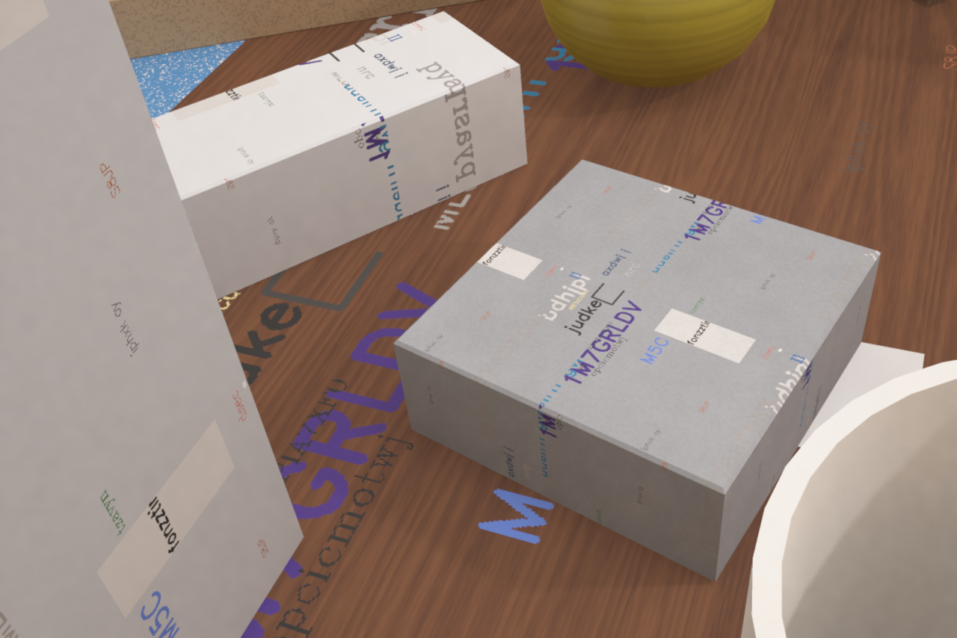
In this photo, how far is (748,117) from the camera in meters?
0.341

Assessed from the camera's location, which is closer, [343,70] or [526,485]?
[526,485]

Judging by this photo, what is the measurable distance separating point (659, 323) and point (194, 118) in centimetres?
15.6

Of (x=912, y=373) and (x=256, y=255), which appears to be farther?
(x=256, y=255)

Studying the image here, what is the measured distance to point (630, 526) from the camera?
22.1 cm

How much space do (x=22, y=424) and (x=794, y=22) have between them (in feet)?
1.065

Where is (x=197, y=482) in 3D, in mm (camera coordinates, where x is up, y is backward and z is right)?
(-30, -190, -52)

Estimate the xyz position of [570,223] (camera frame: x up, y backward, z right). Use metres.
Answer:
(0.024, -0.258, 0.023)

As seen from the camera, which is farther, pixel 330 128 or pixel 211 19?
pixel 211 19

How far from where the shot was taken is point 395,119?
295 millimetres

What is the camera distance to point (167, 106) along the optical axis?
383 mm

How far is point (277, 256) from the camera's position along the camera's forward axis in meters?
0.300

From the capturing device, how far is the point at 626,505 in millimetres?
217

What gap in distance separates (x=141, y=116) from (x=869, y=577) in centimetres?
13.0

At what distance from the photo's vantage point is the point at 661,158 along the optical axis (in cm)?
32.9

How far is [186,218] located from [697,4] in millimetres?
198

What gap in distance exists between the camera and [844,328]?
0.235m
